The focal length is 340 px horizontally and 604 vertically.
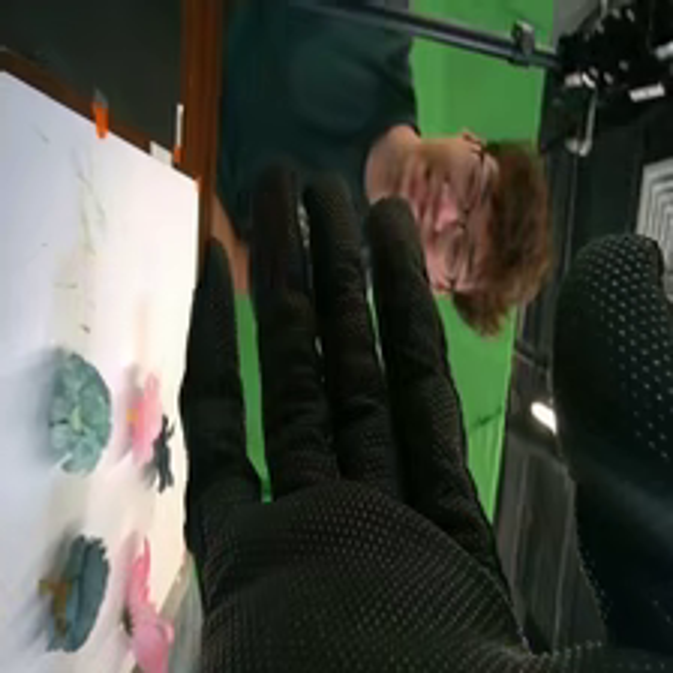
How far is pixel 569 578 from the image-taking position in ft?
6.88

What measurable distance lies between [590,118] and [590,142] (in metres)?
0.08

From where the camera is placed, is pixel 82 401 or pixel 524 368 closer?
pixel 82 401

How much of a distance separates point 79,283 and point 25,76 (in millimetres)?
80

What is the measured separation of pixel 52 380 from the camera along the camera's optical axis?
0.22m

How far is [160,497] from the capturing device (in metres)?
0.39

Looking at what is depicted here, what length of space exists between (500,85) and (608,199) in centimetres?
116.5

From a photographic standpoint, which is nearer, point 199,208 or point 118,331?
point 118,331

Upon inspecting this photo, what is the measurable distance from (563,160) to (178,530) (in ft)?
8.90

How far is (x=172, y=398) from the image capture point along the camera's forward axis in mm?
402

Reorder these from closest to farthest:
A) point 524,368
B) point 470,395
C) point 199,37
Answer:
point 199,37 → point 470,395 → point 524,368

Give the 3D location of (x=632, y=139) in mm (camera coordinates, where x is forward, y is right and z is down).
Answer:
(1859, 1616, -605)

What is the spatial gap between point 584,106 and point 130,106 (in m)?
2.66

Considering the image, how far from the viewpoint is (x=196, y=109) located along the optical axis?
0.41 metres

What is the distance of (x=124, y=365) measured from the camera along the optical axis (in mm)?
299

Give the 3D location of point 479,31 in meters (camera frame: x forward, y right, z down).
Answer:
(0.518, 0.214, -0.262)

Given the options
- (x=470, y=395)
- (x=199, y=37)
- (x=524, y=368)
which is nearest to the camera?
(x=199, y=37)

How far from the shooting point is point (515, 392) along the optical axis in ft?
8.99

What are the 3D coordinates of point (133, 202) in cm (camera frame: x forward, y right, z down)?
(29.7, -18.2, -6.5)

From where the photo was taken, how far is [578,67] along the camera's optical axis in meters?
0.50

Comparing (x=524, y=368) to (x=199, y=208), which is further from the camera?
(x=524, y=368)

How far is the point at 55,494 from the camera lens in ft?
0.75

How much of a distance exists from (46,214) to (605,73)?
63.1cm
